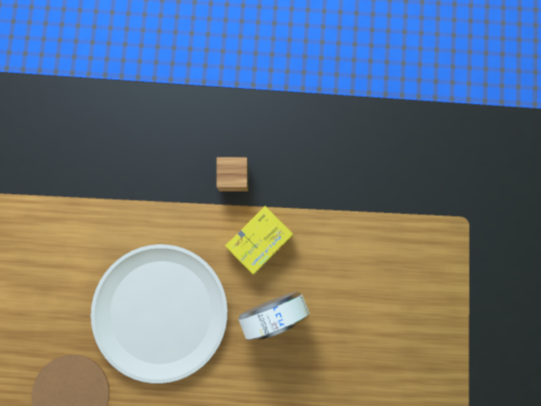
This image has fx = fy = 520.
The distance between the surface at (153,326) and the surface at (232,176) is 22 centimeters.
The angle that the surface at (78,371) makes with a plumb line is 90°.
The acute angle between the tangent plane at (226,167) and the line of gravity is 90°.
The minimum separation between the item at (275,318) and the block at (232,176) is 15 centimeters.
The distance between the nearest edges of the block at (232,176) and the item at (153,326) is 9 centimeters.
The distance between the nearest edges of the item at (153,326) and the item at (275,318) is 2 centimeters.
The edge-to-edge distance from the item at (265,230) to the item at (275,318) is 4 centimeters.
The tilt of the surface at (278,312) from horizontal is 10°.
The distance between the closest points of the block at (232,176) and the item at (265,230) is 3 centimeters.
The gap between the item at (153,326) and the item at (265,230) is 3 centimeters.
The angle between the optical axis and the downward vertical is 7°.
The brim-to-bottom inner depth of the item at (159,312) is 1 centimeter.
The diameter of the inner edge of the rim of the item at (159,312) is 17 centimeters.
